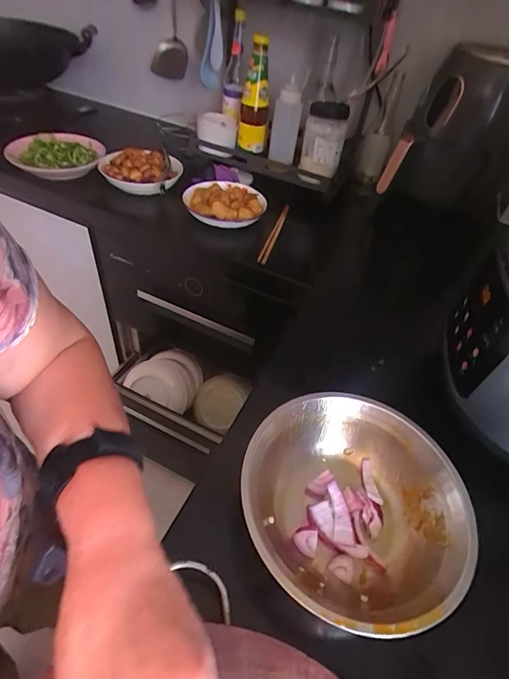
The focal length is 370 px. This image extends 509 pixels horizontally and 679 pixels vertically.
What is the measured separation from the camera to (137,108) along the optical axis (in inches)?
48.05

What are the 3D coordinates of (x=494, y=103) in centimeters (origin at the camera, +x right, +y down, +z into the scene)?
(44.8, -44.2, 69.4)

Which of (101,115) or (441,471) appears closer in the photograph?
(441,471)

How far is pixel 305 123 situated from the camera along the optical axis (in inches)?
35.74

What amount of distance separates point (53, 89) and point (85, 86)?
112 millimetres

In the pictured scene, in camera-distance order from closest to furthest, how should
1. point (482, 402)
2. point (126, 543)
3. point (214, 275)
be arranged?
point (126, 543), point (482, 402), point (214, 275)

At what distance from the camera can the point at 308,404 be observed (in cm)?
40.1

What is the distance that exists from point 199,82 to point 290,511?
1127mm

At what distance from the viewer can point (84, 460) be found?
0.256 meters

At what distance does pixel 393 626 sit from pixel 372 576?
0.239 feet

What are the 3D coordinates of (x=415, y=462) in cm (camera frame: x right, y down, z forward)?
(16.7, 12.7, 38.6)

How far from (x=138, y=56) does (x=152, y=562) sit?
1403 mm

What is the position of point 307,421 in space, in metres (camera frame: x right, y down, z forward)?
(0.058, 0.089, 0.407)

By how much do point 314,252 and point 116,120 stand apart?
0.810 meters

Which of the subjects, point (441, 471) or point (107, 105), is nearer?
point (441, 471)

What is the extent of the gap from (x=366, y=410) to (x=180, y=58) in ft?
3.783

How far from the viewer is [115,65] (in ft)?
3.915

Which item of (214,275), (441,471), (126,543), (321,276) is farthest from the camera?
(321,276)

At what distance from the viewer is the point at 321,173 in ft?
2.895

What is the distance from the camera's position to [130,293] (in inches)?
40.91

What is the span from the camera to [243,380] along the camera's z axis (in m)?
1.215

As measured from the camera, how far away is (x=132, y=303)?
106.3cm
